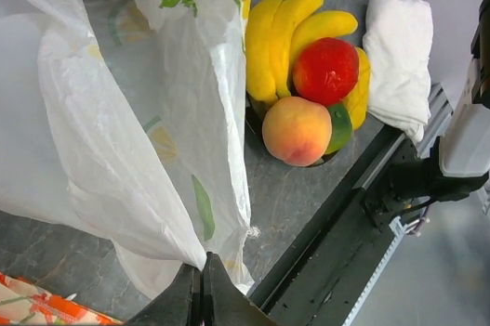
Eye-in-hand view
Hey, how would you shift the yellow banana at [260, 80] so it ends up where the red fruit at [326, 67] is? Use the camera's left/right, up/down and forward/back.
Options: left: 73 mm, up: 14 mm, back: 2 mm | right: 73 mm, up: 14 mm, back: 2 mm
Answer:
right: 73 mm, up: 14 mm, back: 2 mm
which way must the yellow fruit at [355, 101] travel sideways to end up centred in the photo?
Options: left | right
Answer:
left
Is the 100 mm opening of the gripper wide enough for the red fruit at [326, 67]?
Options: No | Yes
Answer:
Yes
